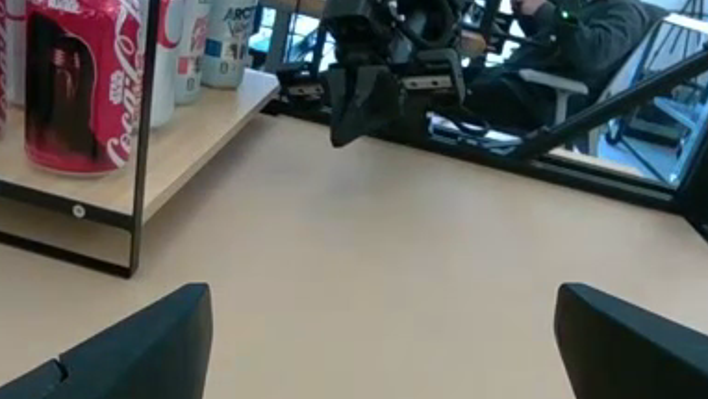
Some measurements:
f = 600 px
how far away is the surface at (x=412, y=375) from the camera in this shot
It's roughly 0.353 m from the lens.
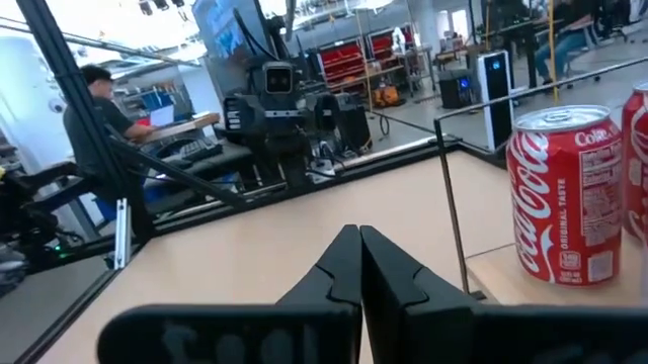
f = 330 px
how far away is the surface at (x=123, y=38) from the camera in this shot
It's roughly 3.619 m from the lens.
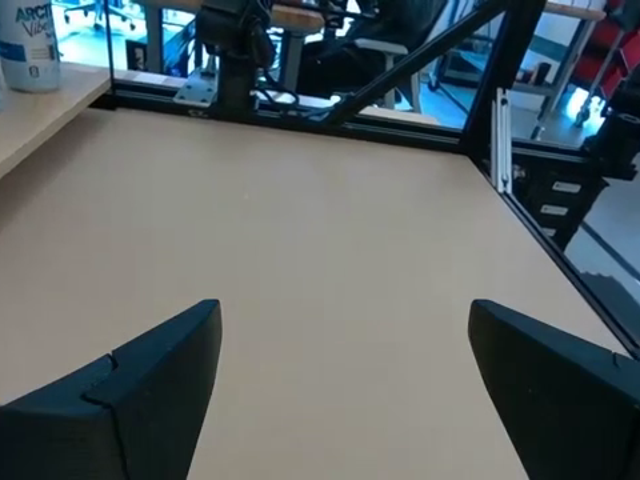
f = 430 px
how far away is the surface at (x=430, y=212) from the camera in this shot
It's roughly 0.488 m from the lens.
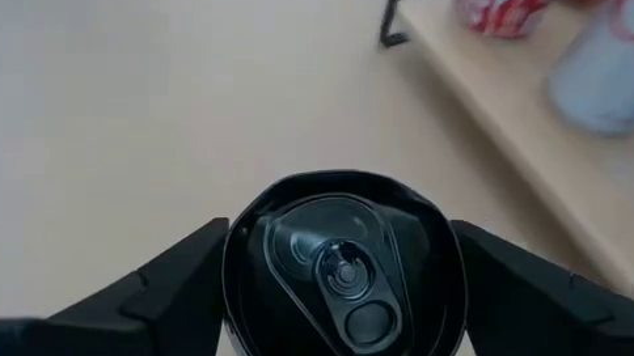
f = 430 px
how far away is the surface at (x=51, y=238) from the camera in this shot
It's roughly 0.279 m from the lens.
